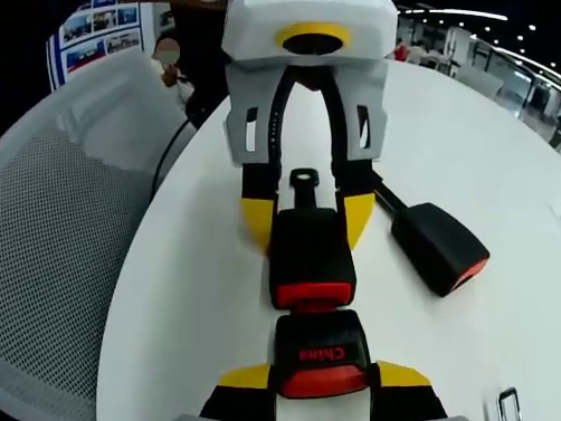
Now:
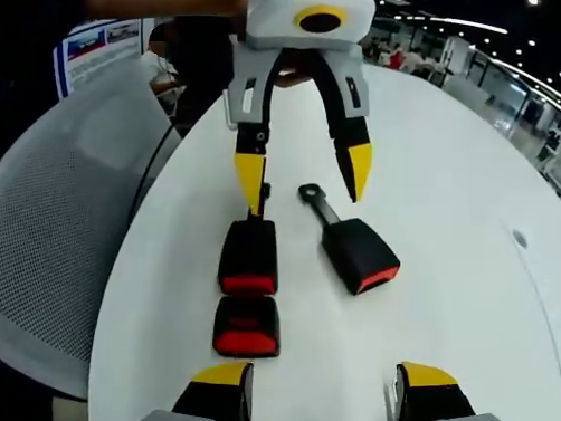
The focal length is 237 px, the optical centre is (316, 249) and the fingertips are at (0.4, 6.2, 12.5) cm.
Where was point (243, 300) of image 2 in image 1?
[309, 318]
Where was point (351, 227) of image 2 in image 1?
[427, 214]
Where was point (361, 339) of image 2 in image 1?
[457, 350]
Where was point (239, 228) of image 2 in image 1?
[286, 221]
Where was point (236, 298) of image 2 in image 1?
[298, 315]
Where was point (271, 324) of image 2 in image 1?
[359, 348]
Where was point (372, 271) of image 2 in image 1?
[465, 267]
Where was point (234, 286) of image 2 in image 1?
[292, 299]
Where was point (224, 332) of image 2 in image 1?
[293, 368]
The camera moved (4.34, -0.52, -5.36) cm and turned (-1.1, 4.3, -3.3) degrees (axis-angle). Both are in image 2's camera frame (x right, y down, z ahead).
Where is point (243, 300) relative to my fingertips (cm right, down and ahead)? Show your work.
Same point in image 1: (309, 318)
Lens distortion: too large to triangulate
Estimated depth ≈ 17.7 cm
Right of the camera ≈ -5.7 cm
Down from the camera ≈ 4.0 cm
From the fingertips = (right, down, depth) - fingertips = (-5.7, 4.0, 17.7) - (0.4, 6.2, 12.5) = (-6.1, -2.2, 5.2) cm
Between the fingers? no
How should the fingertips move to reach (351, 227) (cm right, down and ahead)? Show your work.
Same point in image 1: (427, 214)
Lens distortion: too large to triangulate
Estimated depth ≈ 23.7 cm
Right of the camera = (x - centre x) * depth / focal length = (351 - 316) * 23.7 / 237 = 3.5 cm
Down from the camera = (y - centre y) * depth / focal length = (227 - 249) * 23.7 / 237 = -2.2 cm
From the fingertips = (right, down, depth) - fingertips = (3.5, -2.2, 23.7) - (0.4, 6.2, 12.5) = (3.1, -8.4, 11.2) cm
Between the fingers? no
